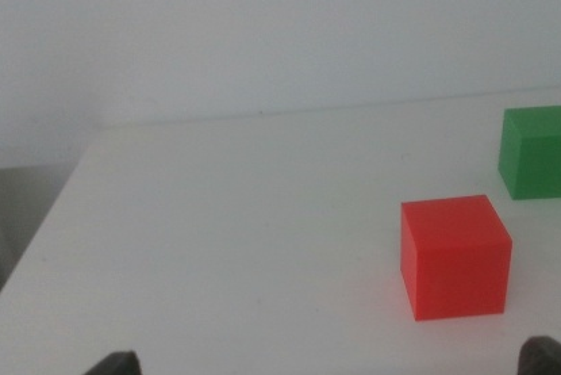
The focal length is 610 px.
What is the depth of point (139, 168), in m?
0.560
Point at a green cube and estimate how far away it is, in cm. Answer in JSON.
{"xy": [548, 150], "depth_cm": 42.7}
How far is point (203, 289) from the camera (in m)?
0.396
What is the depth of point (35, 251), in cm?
45.5
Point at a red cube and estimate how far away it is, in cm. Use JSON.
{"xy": [456, 255], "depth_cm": 31.6}
